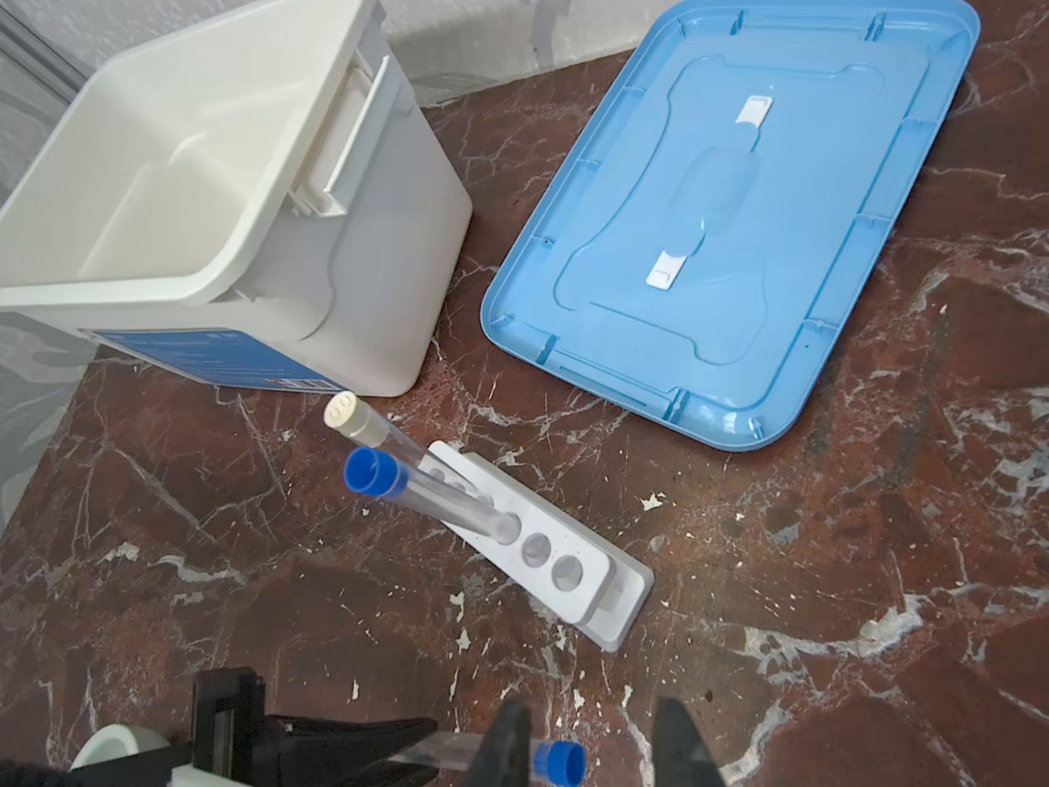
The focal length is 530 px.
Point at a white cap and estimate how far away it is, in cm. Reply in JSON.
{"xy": [350, 414], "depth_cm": 20.4}
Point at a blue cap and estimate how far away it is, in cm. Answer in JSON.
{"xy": [377, 476], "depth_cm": 18.5}
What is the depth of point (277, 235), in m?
0.29
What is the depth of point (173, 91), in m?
0.46
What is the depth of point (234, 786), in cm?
18.1
